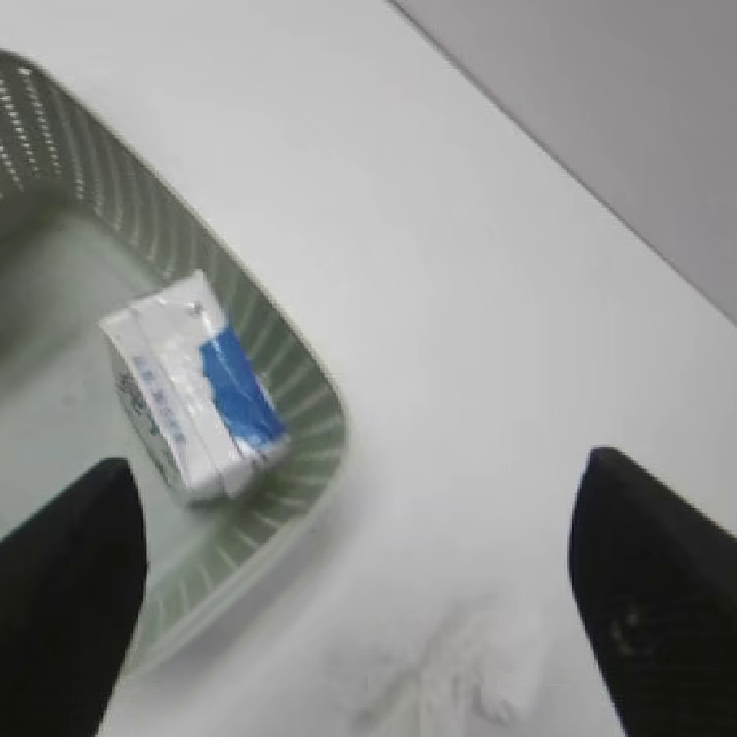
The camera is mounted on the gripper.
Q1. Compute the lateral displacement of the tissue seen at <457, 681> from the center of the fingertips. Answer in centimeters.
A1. 4.5 cm right

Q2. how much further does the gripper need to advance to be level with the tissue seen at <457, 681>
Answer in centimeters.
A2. 16.9 cm

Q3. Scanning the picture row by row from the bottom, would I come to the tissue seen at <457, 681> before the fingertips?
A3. yes

